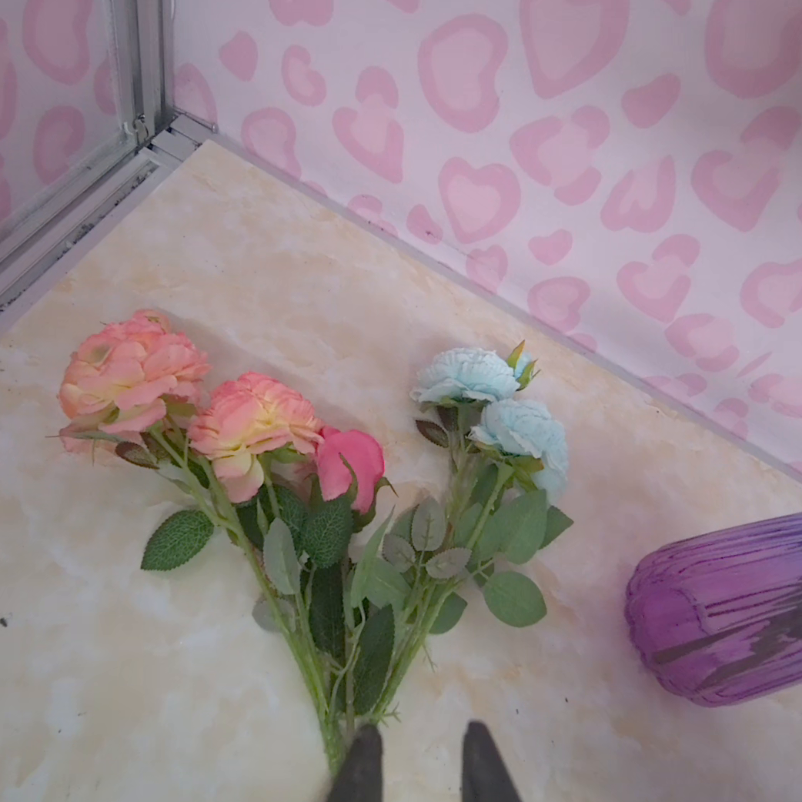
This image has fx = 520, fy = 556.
### Which direction and how far sideways to align the fingertips with the pink rose at x=349, y=446 in cm? No need to be exact. Positive means right.
-4

### Please report the distance between the lens and the pink rose at x=349, y=446. Give it in cm. No need to be exact.
31

